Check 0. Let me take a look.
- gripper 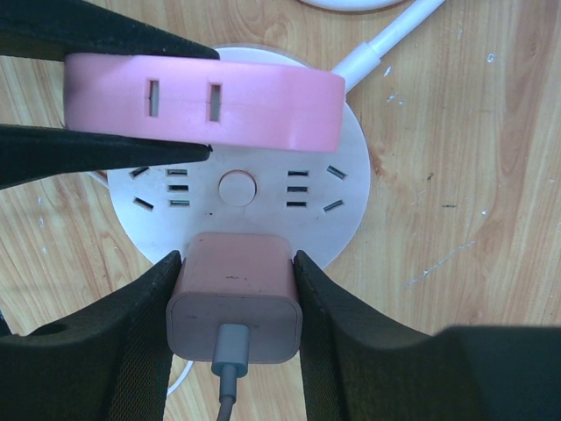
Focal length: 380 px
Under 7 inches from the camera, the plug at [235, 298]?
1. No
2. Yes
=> 2. Yes
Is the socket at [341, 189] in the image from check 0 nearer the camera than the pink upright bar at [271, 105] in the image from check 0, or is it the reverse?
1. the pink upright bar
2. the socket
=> 1. the pink upright bar
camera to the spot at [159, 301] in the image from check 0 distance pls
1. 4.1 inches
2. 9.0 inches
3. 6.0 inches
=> 1. 4.1 inches
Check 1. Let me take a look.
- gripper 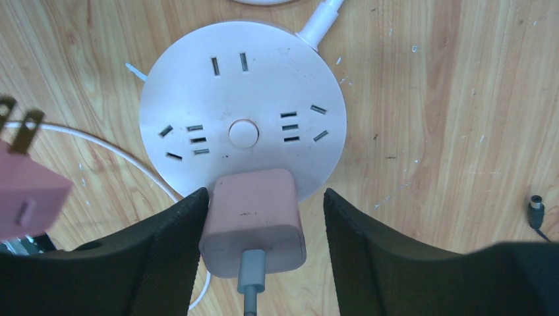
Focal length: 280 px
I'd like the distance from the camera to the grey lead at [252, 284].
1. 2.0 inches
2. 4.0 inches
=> 2. 4.0 inches
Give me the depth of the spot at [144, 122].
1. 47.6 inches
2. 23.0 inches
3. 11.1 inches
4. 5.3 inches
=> 4. 5.3 inches
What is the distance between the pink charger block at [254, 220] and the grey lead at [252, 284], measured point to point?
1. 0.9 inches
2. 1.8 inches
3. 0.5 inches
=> 1. 0.9 inches
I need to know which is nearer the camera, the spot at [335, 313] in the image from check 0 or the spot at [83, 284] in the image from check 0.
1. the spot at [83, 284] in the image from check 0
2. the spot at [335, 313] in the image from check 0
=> 2. the spot at [335, 313] in the image from check 0
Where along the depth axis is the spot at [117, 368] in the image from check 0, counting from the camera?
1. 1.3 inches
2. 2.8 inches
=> 2. 2.8 inches
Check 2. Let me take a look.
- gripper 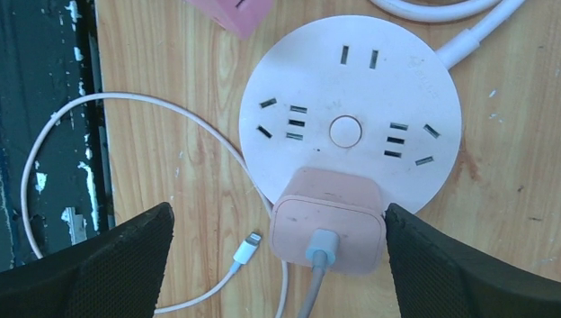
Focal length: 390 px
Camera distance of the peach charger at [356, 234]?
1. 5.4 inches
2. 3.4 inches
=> 1. 5.4 inches
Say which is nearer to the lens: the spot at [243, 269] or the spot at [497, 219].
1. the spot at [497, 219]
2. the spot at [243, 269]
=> 1. the spot at [497, 219]
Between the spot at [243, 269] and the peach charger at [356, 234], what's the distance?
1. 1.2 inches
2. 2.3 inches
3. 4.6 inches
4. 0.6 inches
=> 3. 4.6 inches
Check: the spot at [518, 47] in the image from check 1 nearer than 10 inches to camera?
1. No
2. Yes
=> 2. Yes
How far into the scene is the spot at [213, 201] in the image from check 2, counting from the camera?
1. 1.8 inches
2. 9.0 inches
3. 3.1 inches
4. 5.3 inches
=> 2. 9.0 inches
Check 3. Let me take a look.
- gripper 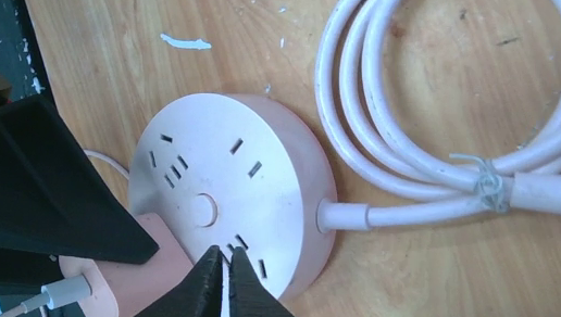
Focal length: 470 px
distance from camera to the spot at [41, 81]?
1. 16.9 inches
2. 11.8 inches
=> 2. 11.8 inches
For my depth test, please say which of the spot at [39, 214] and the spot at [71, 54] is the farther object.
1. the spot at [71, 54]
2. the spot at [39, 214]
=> 1. the spot at [71, 54]
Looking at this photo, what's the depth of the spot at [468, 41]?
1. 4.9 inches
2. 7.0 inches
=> 2. 7.0 inches
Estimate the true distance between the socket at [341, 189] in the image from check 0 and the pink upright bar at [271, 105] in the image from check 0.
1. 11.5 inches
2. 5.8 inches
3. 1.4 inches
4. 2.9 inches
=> 4. 2.9 inches
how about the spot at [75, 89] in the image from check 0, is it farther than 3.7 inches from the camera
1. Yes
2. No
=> 2. No
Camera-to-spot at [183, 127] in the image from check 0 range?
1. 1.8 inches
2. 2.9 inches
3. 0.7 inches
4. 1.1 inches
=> 2. 2.9 inches
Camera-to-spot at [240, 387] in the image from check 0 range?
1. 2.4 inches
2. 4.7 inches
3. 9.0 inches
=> 3. 9.0 inches
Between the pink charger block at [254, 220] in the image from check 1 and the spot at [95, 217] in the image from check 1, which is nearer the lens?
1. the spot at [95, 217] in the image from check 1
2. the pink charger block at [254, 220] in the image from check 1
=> 2. the pink charger block at [254, 220] in the image from check 1
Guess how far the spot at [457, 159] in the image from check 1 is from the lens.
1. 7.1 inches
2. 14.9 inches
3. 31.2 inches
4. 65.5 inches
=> 1. 7.1 inches
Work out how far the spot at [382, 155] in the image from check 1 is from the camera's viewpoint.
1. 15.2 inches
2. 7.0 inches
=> 2. 7.0 inches
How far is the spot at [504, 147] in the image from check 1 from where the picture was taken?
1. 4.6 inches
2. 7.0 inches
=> 2. 7.0 inches
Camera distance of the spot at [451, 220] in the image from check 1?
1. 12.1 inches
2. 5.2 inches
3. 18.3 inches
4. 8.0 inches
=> 4. 8.0 inches
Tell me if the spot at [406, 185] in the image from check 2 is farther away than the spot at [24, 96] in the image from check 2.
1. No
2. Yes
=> 1. No
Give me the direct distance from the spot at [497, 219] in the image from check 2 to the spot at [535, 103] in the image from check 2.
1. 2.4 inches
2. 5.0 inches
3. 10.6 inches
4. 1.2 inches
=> 1. 2.4 inches
